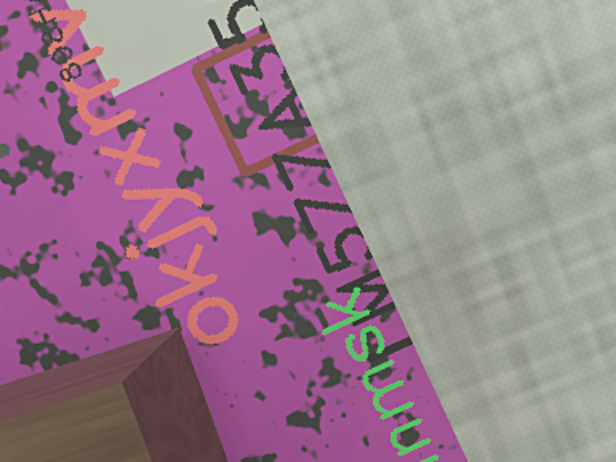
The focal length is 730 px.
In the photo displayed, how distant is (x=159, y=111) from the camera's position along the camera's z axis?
140 millimetres

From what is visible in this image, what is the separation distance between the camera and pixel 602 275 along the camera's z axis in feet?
0.457

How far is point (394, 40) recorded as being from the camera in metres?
0.138

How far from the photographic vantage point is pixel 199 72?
0.456 ft

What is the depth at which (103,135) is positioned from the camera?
0.140 m

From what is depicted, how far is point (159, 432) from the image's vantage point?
11.1 cm

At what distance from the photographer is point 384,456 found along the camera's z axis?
143mm

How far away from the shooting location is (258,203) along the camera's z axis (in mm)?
140

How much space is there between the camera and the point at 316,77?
0.139m
